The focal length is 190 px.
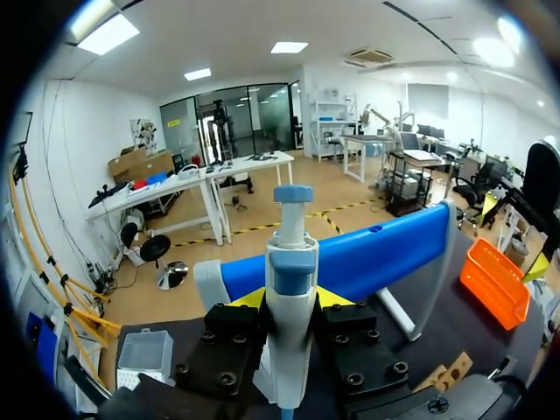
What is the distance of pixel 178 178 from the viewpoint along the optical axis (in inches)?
58.96

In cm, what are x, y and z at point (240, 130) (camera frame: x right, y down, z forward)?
(-143.1, -257.3, 487.1)

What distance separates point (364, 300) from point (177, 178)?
5.810 ft

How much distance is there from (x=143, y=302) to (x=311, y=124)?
15.338ft

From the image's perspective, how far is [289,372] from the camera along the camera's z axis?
89 millimetres

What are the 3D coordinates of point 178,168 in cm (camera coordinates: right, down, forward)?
(-251.1, -113.9, 355.2)

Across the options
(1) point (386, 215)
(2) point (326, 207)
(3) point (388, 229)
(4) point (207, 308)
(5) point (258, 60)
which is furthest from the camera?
(5) point (258, 60)

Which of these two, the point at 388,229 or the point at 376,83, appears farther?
the point at 376,83

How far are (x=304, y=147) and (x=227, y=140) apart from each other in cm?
259.7

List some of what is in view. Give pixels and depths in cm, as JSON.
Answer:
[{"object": "stand", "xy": [375, 253], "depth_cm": 15.0}, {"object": "pipette", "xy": [292, 262], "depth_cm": 7.8}]

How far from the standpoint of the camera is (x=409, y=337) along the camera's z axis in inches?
9.98

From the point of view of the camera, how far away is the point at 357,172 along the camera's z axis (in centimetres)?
340.7

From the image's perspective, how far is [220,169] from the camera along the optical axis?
1548mm

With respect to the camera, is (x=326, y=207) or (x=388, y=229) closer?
(x=388, y=229)

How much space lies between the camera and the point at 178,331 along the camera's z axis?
1.008 feet

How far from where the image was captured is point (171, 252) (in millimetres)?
1767

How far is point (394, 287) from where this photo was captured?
379 mm
